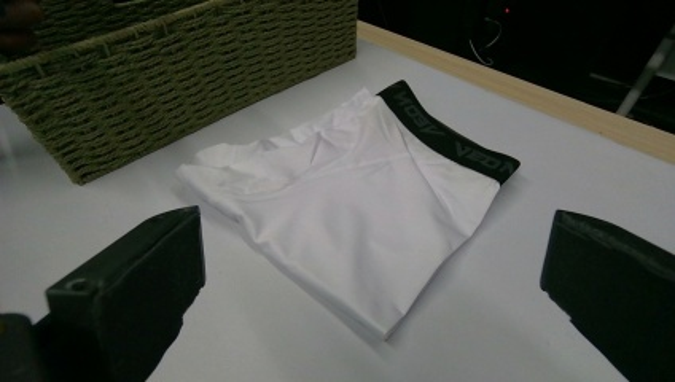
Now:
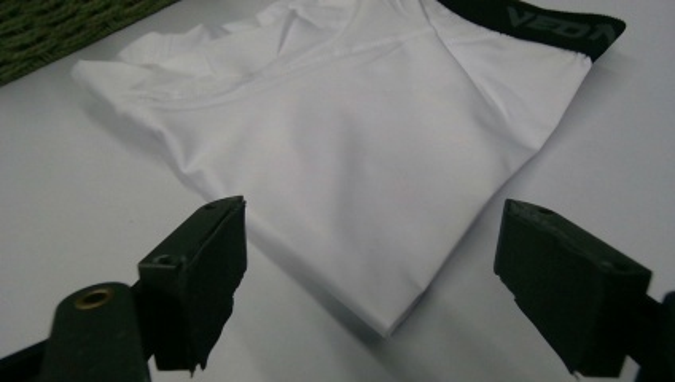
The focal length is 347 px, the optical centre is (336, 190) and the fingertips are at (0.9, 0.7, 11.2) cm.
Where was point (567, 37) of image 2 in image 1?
[488, 167]
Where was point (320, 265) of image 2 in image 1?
[347, 300]
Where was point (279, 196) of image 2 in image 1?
[318, 260]
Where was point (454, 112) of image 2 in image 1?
[421, 210]
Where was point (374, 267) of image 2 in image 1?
[377, 302]
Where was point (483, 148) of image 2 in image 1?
[437, 234]
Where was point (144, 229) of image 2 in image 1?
[230, 278]
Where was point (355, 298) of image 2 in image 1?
[367, 319]
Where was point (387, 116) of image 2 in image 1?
[381, 211]
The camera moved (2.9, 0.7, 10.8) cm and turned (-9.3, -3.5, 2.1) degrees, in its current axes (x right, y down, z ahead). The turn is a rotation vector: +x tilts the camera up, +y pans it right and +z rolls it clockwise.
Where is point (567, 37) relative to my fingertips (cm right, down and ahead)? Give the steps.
Same point in image 1: (488, 167)
Lens distortion: small
Without the rotation = (488, 167) rotated by (9.3, 3.5, -2.1) degrees = (516, 101)
Parallax in y = 101 - 37 = 64 px
Pixels from centre = 101 - 190 = -89 px
Depth = (focal length * move down - pixels from centre * move ahead) / parallax = (347 * 0.7 - (-89) * 10.8) / 64 = (242.9 - (-961.2)) / 64 = 1204.1 / 64 = 18.8 cm
Right of the camera = (x - centre x) * depth / focal length = (567 - 336) * 18.8 / 347 = 12.5 cm
Down from the camera = (y - centre y) * depth / focal length = (37 - 190) * 18.8 / 347 = -8.3 cm
From the fingertips = (right, down, depth) - fingertips = (12.5, -8.3, 18.8) - (0.9, 0.7, 11.2) = (11.6, -9.0, 7.6) cm
Would the fingertips close on that exact spot? no
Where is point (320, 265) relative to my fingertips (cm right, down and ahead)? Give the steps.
Same point in image 1: (347, 300)
Lens distortion: small
Without the rotation = (347, 300) rotated by (9.3, 3.5, -2.1) degrees = (370, 240)
Parallax in x = 370 - 320 = 50 px
Pixels from centre = 370 - 336 = 34 px
Depth = (focal length * move right - pixels from centre * move ahead) / parallax = (347 * 2.9 - 34 * 10.8) / 50 = (1006.3 - 367.2) / 50 = 639.1 / 50 = 12.8 cm
Right of the camera = (x - centre x) * depth / focal length = (320 - 336) * 12.8 / 347 = -0.6 cm
Down from the camera = (y - centre y) * depth / focal length = (265 - 190) * 12.8 / 347 = 2.8 cm
From the fingertips = (right, down, depth) - fingertips = (-0.6, 2.8, 12.8) - (0.9, 0.7, 11.2) = (-1.5, 2.1, 1.6) cm
Would the fingertips close on that exact spot? no
